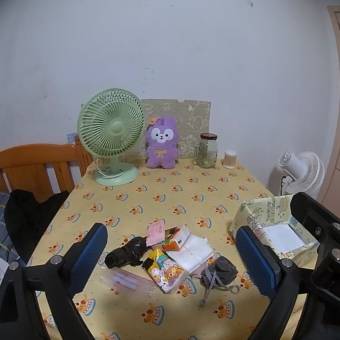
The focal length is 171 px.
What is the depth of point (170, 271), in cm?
24.7
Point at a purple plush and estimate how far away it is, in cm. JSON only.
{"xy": [162, 143], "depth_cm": 67.3}
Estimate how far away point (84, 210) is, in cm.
44.2
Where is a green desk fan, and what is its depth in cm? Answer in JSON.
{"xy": [112, 133], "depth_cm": 45.6}
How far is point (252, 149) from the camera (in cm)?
83.5
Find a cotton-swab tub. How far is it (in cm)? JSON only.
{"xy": [230, 159], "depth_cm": 71.1}
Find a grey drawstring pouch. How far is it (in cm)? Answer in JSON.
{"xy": [219, 272], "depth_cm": 23.9}
